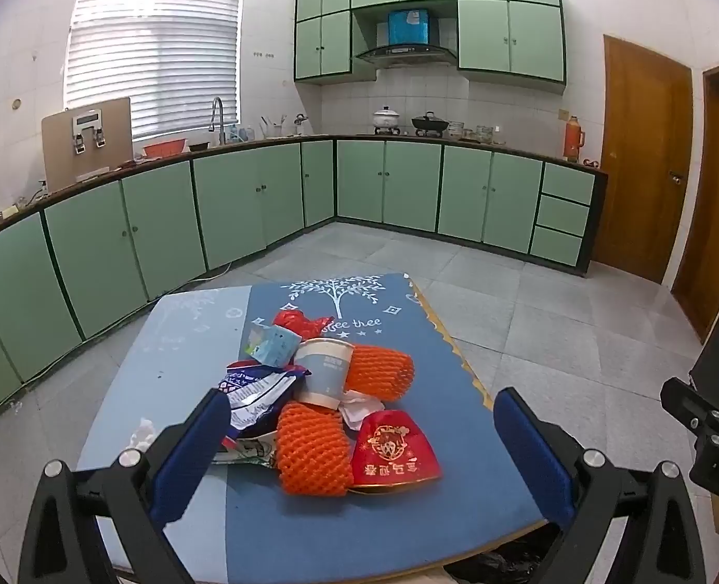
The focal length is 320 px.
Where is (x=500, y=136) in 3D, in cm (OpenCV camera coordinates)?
(118.5, -132.6, 228.3)

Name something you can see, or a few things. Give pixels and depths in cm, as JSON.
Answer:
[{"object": "crumpled tissue", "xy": [140, 434], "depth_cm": 26.8}, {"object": "blue-covered table", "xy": [387, 525], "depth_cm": 24.2}, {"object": "paper cup", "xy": [325, 372], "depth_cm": 33.8}, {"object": "small blue carton", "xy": [269, 345], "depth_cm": 36.4}, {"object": "red pouch", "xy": [393, 450], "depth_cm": 28.9}, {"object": "red bag", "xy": [301, 322], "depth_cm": 46.1}]

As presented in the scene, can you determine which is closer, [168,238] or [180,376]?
[180,376]

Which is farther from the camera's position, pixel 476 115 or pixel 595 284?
pixel 476 115

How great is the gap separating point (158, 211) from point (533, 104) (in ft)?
9.14

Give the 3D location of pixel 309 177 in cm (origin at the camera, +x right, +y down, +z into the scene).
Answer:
(-39.8, -90.9, 239.4)

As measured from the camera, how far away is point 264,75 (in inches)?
88.64

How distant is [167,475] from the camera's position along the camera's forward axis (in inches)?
2.42

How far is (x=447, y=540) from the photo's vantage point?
223mm

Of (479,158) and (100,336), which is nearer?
(100,336)

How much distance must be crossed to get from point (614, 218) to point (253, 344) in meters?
2.88

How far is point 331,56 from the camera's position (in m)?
2.25

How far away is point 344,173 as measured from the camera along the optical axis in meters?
2.62

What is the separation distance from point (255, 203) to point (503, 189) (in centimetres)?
170.1

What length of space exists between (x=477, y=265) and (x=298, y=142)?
1.56 meters

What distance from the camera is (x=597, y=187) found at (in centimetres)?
161.8

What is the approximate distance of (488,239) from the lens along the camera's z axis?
222.2 cm

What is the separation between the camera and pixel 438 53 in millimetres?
1873
